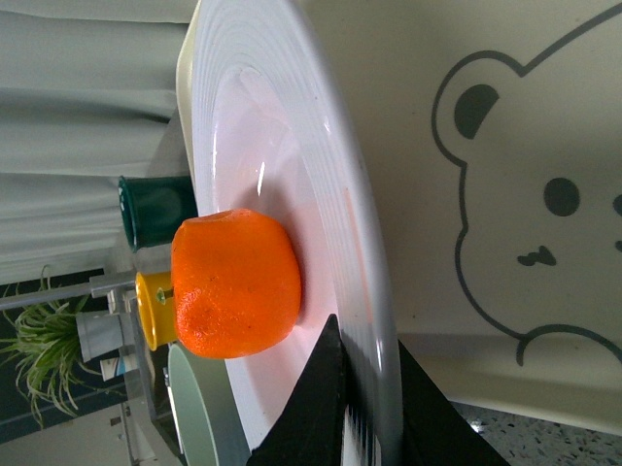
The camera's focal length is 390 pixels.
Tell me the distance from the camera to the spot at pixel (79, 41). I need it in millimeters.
282mm.
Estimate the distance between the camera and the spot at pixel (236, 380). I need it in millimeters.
222mm.
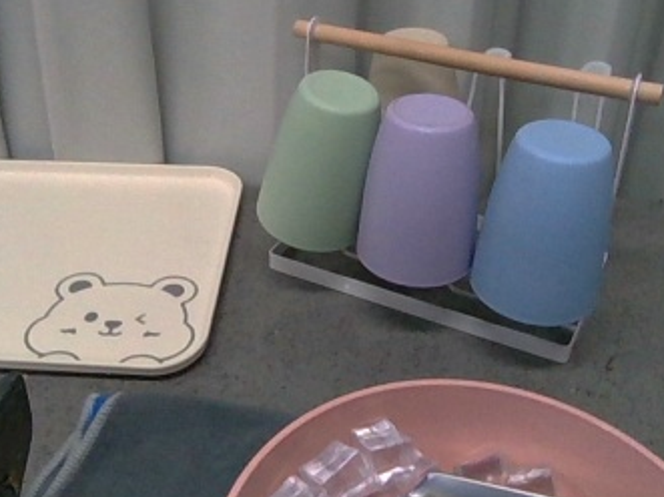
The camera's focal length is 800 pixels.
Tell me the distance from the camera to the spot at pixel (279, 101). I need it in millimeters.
678mm.
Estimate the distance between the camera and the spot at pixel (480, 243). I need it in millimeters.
501mm.
